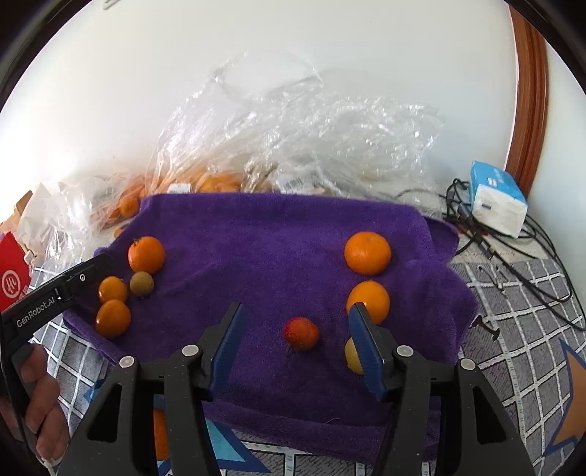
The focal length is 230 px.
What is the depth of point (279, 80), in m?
0.267
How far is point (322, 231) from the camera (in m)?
0.229
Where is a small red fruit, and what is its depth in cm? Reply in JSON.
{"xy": [301, 333], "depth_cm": 13.7}
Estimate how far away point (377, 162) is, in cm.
28.2
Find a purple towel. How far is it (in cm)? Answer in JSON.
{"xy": [271, 242], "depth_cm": 22.9}
